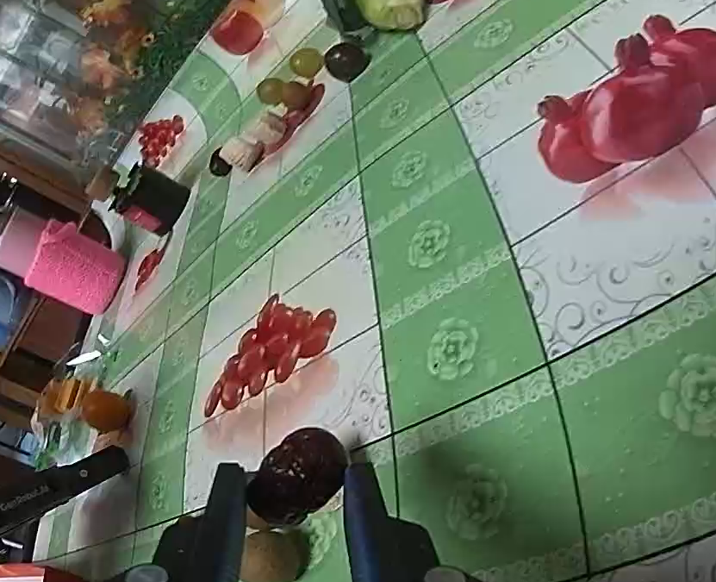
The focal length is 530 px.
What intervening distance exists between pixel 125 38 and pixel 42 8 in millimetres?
247

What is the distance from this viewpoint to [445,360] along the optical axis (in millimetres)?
169

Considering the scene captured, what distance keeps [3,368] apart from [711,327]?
233.0 centimetres

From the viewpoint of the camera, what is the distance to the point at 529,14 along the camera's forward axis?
0.225m

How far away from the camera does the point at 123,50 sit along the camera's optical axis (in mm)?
1151

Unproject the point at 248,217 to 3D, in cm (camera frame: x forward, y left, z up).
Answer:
(34.4, 7.1, 4.9)

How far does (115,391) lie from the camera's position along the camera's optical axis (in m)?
0.397

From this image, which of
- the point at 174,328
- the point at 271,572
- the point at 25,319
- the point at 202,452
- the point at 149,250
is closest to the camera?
the point at 271,572

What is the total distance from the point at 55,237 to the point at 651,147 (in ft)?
1.744

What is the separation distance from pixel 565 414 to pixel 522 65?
0.155 metres

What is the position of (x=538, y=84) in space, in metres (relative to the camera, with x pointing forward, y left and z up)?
(0.198, -0.076, 0.085)

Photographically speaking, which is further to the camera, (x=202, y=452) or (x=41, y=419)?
(x=41, y=419)

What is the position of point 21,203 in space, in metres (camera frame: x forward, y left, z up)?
(1.319, 0.973, 0.283)

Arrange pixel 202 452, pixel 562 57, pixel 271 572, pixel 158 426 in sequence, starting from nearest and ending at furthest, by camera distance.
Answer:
1. pixel 271 572
2. pixel 562 57
3. pixel 202 452
4. pixel 158 426

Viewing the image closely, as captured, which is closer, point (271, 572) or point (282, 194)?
point (271, 572)

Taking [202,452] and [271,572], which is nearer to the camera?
[271,572]

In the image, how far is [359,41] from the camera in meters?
0.333

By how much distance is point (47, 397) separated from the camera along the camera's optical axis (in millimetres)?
438

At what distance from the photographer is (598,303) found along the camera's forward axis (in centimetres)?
13.8

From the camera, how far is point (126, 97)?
1241 mm

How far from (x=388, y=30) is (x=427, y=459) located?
0.292m

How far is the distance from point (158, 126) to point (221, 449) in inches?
18.01

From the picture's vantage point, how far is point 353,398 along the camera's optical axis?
7.51 inches
